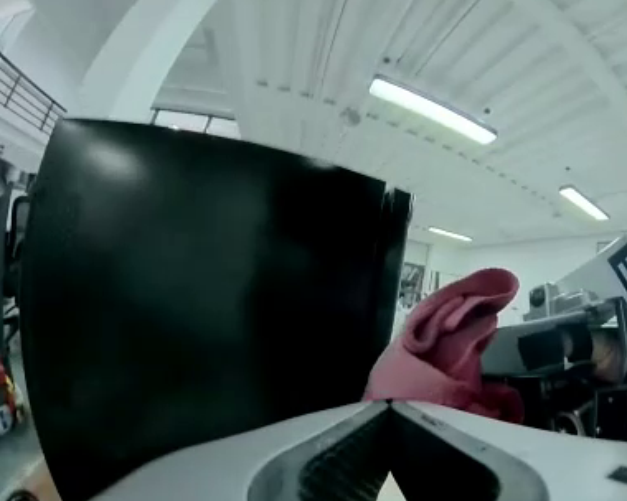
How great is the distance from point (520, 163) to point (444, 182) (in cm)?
120.2

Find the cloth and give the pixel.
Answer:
(456,341)

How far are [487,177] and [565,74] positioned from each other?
75.22 inches

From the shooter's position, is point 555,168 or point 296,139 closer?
point 555,168

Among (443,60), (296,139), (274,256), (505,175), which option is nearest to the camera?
(274,256)

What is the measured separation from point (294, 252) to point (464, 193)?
4206 millimetres

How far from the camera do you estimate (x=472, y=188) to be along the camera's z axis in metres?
3.32

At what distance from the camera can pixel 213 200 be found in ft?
0.75

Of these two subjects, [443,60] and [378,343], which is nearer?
[378,343]

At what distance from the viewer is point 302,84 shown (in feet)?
7.91

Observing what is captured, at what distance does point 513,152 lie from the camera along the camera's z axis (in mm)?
2230

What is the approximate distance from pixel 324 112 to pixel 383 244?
2907mm

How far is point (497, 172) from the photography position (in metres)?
2.76

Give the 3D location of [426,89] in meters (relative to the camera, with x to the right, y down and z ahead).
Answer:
(0.939, -1.520, 1.949)

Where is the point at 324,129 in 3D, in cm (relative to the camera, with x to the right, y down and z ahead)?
(8.5, -157.2, 315.2)

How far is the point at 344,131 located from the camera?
10.002 feet

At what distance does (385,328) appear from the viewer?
251mm

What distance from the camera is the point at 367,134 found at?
2.91 m
